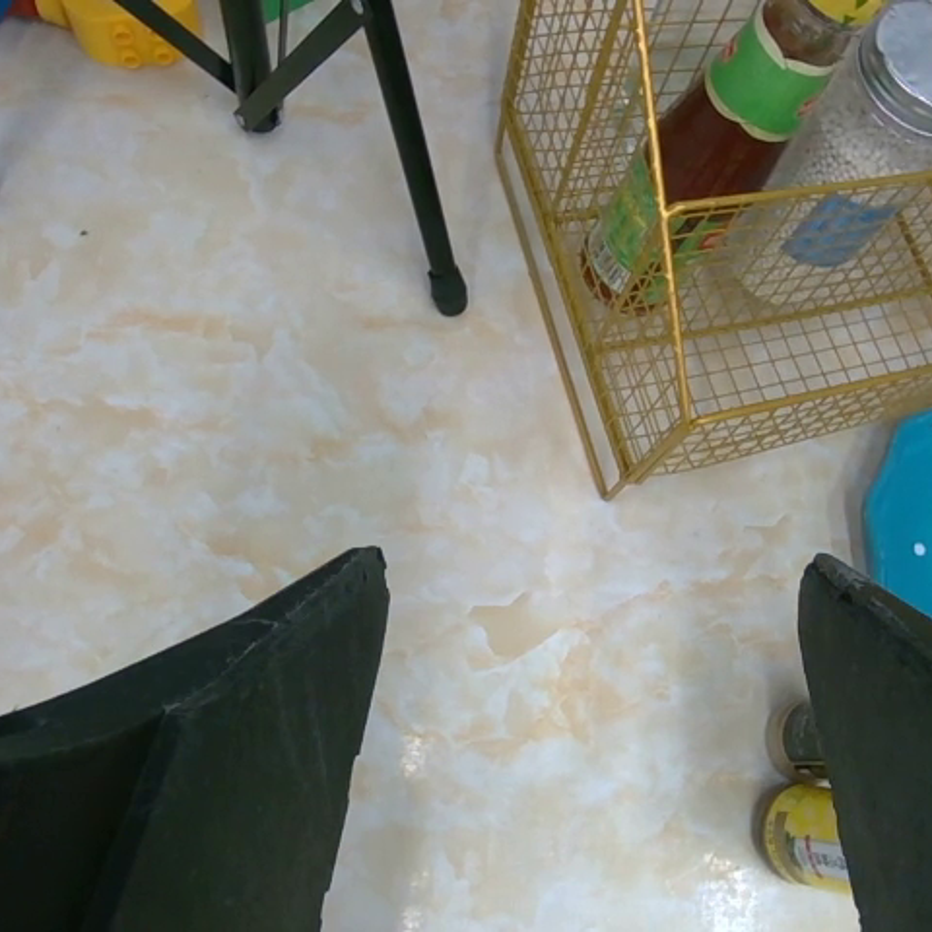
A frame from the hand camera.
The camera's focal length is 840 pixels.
Moving the basket near x=732, y=373 away from the photo's centre by pulling: which side is the puller on, right or left?
(A) left
(B) right
B
In a left-to-right mirrored copy of this picture, which half holds the bottle near x=727, y=127: left or right?
(A) left
(B) right
A
